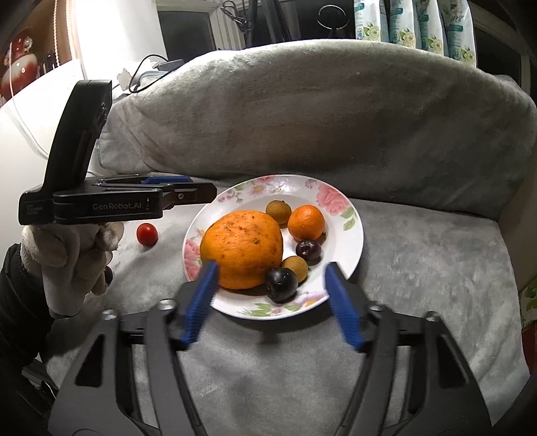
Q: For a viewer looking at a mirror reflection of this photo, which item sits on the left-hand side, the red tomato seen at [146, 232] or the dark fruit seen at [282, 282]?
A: The dark fruit.
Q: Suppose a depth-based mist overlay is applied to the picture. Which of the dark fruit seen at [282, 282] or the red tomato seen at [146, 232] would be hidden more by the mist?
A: The red tomato.
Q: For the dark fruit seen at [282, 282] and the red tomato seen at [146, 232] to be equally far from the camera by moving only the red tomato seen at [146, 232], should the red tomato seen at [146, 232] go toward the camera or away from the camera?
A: Toward the camera.
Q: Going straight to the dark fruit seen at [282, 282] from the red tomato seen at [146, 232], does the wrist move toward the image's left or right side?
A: Right.
